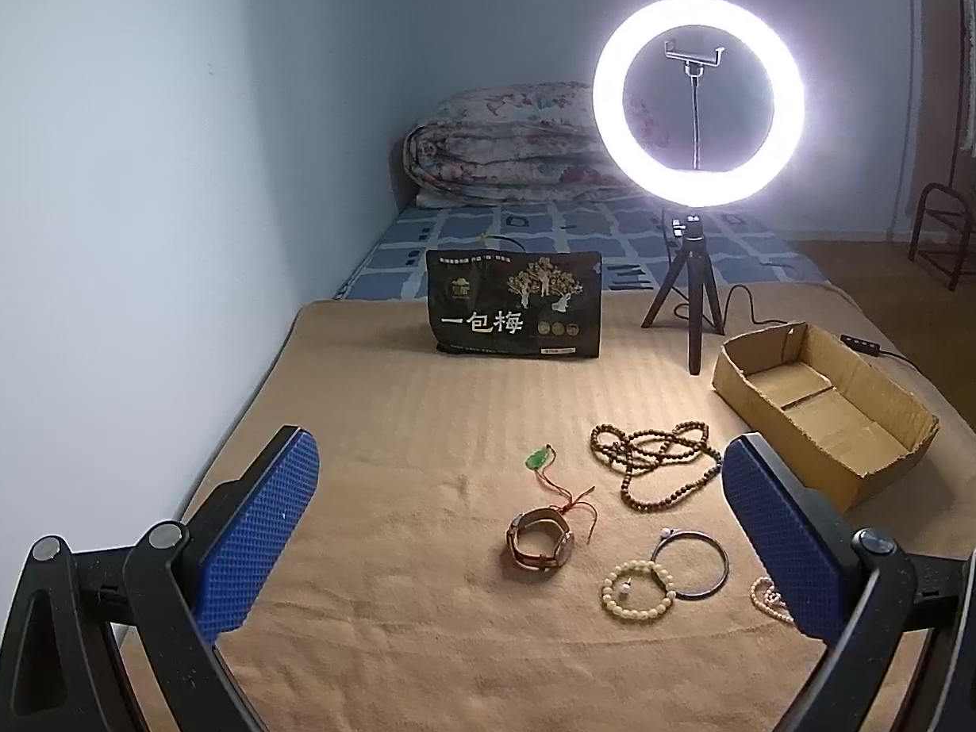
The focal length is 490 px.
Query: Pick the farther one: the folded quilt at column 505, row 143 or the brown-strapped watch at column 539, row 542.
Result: the folded quilt
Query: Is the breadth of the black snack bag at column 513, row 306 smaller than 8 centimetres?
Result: no
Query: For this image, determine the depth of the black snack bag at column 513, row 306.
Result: ~65.5 centimetres
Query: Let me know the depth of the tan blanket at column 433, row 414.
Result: ~56.9 centimetres
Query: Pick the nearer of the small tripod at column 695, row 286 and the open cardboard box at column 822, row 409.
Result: the open cardboard box
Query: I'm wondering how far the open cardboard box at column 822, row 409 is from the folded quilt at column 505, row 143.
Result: ~105.0 centimetres
